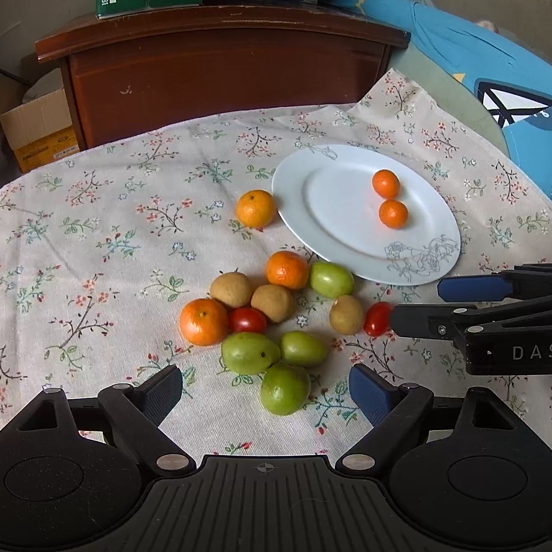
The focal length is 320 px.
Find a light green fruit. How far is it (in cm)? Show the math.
Pixel: (248, 353)
Edge pixels: (221, 353), (280, 353)
Size in the image = 280 - 221 = 59 px
True size: about 3.6 cm
Distance from the camera = focal length * true size / size in the image = 320 * 3.6 / 59 = 19.5 cm
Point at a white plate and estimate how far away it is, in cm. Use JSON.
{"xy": [328, 202], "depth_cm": 30.2}
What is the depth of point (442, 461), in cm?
5.5
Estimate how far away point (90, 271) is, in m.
0.235
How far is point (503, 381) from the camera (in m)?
0.211
